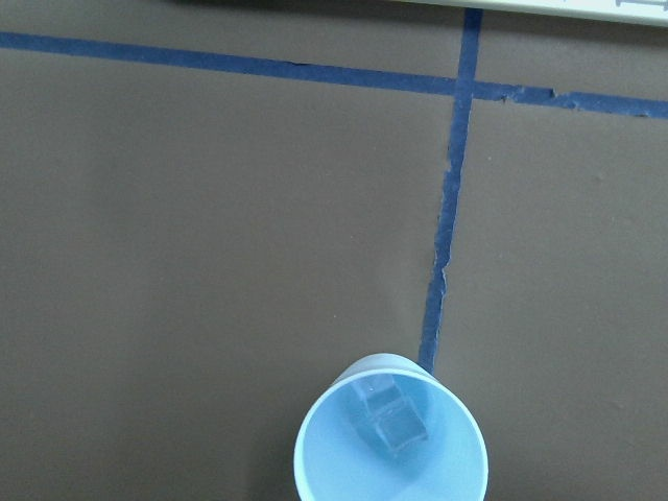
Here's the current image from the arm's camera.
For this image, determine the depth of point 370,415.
About 26.8 cm from the camera.
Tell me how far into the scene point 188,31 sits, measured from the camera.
Close to 28.2 cm.
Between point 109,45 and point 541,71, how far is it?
Somewhere around 25.0 cm.
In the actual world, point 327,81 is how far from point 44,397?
It comes to 25.1 cm.
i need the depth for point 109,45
Its depth is about 28.6 cm.
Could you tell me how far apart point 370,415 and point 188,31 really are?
Straight line: 24.4 cm.
